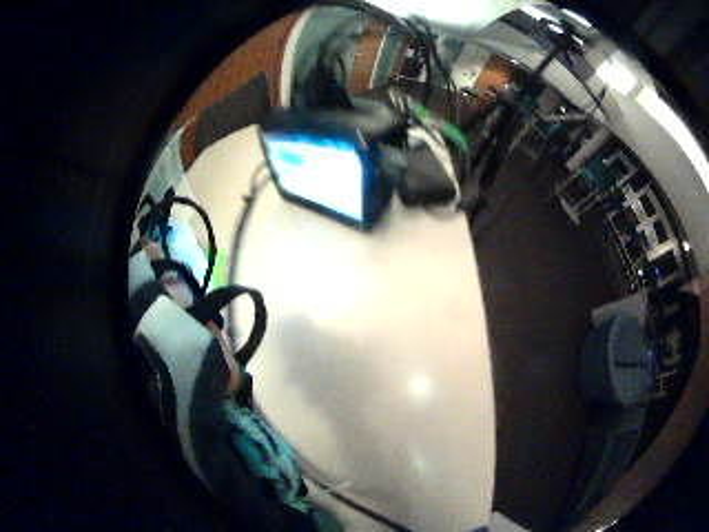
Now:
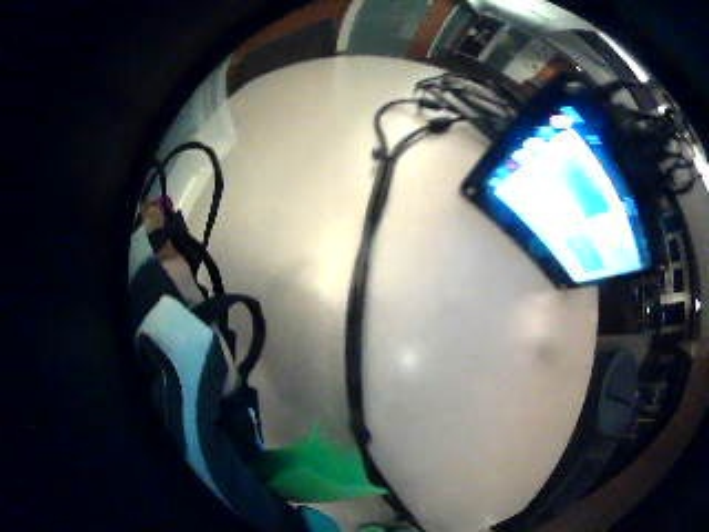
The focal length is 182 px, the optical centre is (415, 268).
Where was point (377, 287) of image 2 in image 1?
[244, 238]
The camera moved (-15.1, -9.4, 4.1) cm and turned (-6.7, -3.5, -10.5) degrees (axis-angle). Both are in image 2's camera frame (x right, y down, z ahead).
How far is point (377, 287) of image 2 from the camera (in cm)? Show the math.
Same point in image 1: (244, 238)
Lens distortion: too large to triangulate
Depth ≈ 10.4 cm
